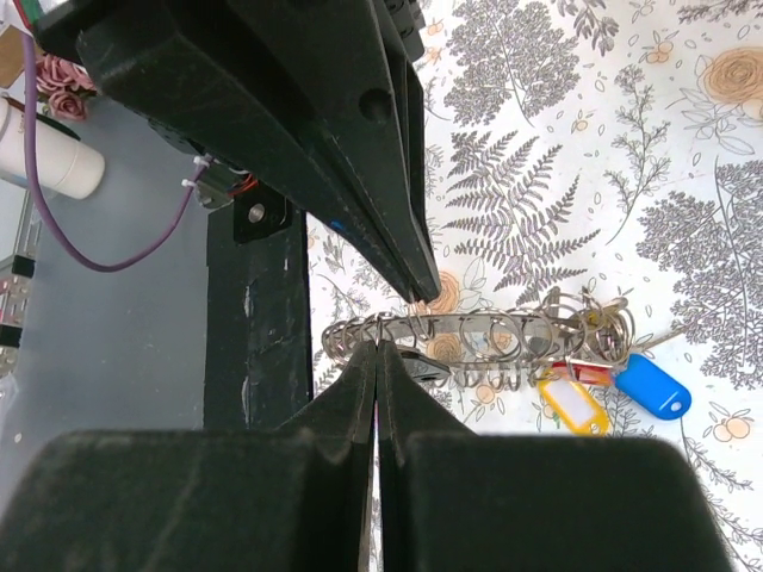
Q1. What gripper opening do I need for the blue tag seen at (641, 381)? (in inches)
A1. ~0.8 inches

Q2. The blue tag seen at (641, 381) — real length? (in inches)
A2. ~1.4 inches

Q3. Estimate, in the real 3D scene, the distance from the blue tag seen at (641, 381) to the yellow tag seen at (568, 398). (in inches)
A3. ~1.8 inches

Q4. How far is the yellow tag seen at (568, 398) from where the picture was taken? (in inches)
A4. ~11.1 inches

